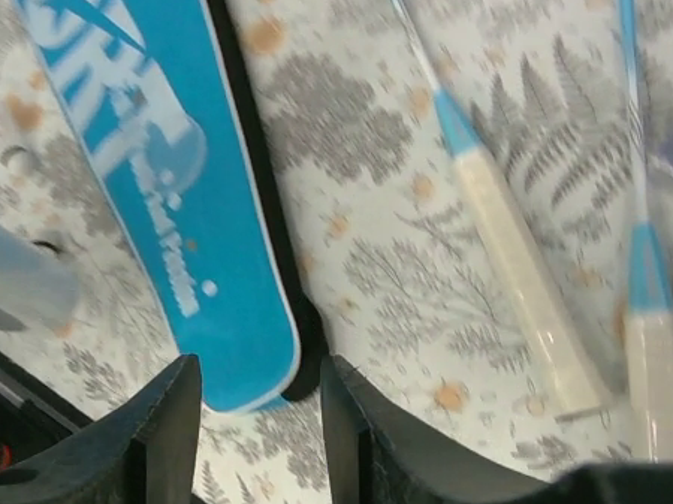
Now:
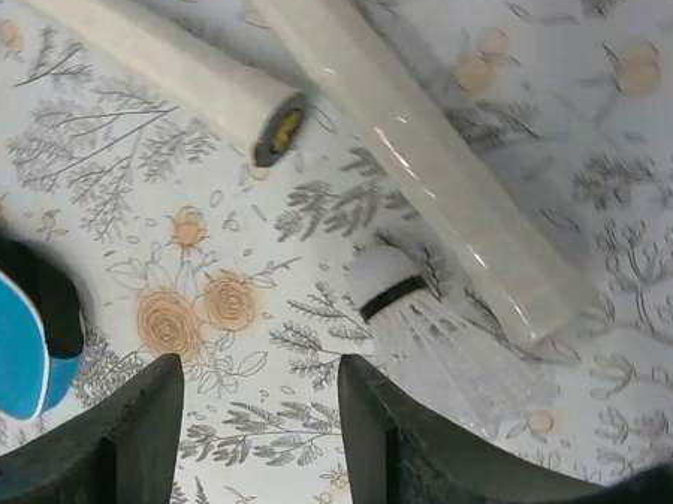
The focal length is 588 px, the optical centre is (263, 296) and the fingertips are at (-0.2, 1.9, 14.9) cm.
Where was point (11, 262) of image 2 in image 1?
[301, 312]
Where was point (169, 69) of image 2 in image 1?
[548, 326]
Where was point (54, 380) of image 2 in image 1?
[263, 404]
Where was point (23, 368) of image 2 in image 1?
[246, 378]
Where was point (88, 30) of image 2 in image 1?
[505, 256]
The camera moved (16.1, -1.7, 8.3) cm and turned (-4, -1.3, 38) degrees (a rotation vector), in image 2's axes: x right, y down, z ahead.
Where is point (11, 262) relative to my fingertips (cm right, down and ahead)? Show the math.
Same point in image 1: (301, 312)
Lens distortion: small
With the camera's turn undone = (301, 312) rotated by (4, 1.3, -38) degrees = (302, 243)
Parallax in x = 302 - 11 = 291 px
Pixels from centre = 302 - 263 = 39 px
Depth = (focal length * move right - pixels from centre * move ahead) / parallax = (588 * 16.1 - 39 * 8.3) / 291 = (9466.8 - 323.7) / 291 = 9143.1 / 291 = 31.4 cm
Right of the camera = (x - centre x) * depth / focal length = (11 - 263) * 31.4 / 588 = -13.5 cm
Down from the camera = (y - centre y) * depth / focal length = (262 - 296) * 31.4 / 588 = -1.8 cm
Offset = (right, down, depth) - fingertips = (-13.5, -1.8, 31.4) - (-0.2, 1.9, 14.9) = (-13.3, -3.7, 16.5) cm
Between the fingers? no
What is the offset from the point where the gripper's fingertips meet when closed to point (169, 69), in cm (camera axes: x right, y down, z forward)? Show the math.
Same point in image 1: (548, 326)
Lens distortion: small
With the camera's turn undone = (548, 326) rotated by (4, 1.3, -38) degrees = (510, 98)
Parallax in x = 510 - 169 = 341 px
Pixels from centre = 510 - 263 = 247 px
Depth = (focal length * move right - pixels from centre * move ahead) / parallax = (588 * 16.1 - 247 * 8.3) / 341 = (9466.8 - 2050.1) / 341 = 7416.7 / 341 = 21.7 cm
Right of the camera = (x - centre x) * depth / focal length = (169 - 263) * 21.7 / 588 = -3.5 cm
Down from the camera = (y - centre y) * depth / focal length = (69 - 296) * 21.7 / 588 = -8.4 cm
Offset = (right, down, depth) - fingertips = (-3.5, -8.4, 21.7) - (-0.2, 1.9, 14.9) = (-3.3, -10.3, 6.8) cm
Between the fingers? no
